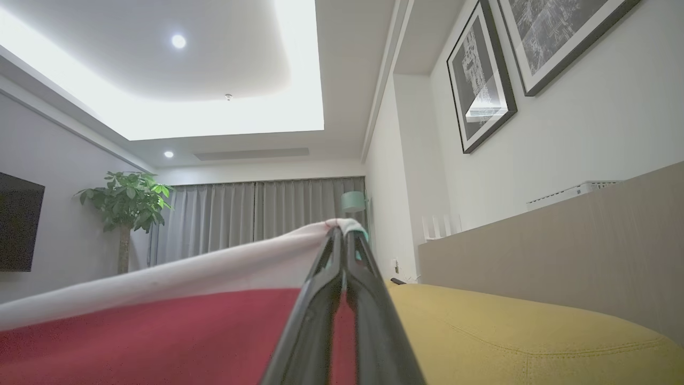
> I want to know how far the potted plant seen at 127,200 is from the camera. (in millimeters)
approx. 2747 millimeters
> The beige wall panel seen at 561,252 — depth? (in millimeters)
approx. 591 millimeters
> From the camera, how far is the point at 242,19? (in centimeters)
approx. 173.9 centimeters
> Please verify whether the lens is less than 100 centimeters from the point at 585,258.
yes
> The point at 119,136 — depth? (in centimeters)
approx. 291.7 centimeters
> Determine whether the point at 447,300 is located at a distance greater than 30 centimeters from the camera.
yes
